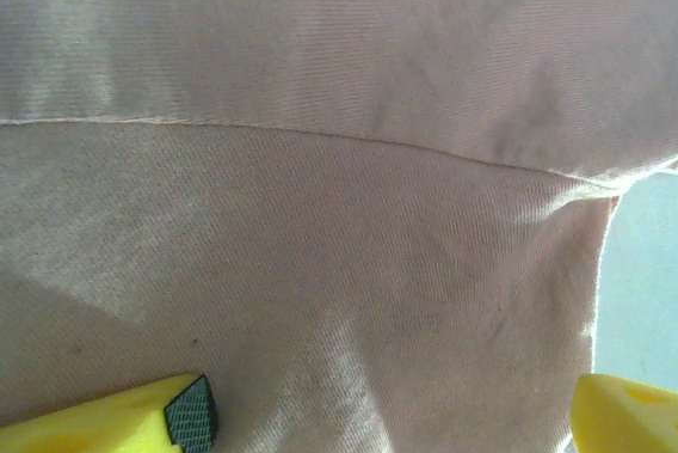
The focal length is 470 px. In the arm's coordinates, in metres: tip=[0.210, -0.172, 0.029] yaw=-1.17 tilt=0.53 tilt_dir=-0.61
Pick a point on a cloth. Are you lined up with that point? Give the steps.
Cloth: pixel (394, 297)
Going straight down, the gripper lands at: (365, 372)
Offset right in the picture ≈ 0.007 m
Offset up in the picture ≈ 0.017 m
Picture right, in the arm's axes = (cos(yaw), sin(yaw)) = (cos(-1.17), sin(-1.17)) = (0.390, -0.921)
Picture up, in the arm's axes = (-sin(yaw), cos(yaw)) = (0.921, 0.390)
Move = offset right × picture right + offset up × picture up = 0.007 × (0.390, -0.921) + 0.017 × (0.921, 0.390) = (0.018, 0.000) m
Target = tip + move = (0.210, -0.172) + (0.018, 0.000) = (0.228, -0.172) m
Length of the move = √(0.018² + 0.000²) = 0.018 m
Lined up (within 0.02 m)? 0.018 < 0.02, so yes
